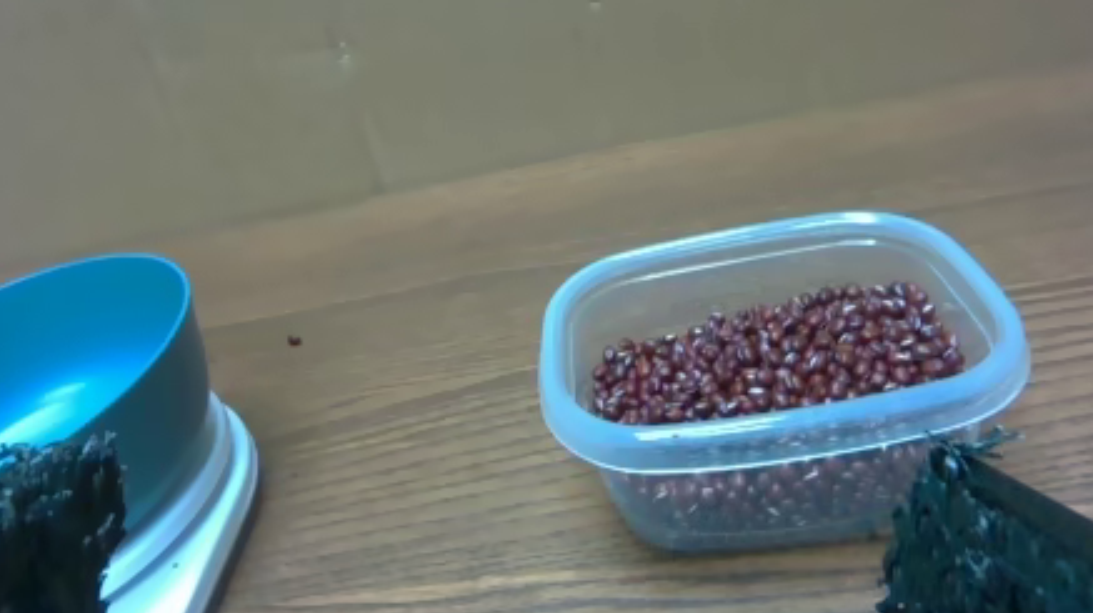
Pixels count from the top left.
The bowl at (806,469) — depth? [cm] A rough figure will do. 25 cm.
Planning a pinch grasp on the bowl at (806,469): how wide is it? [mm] 150 mm.
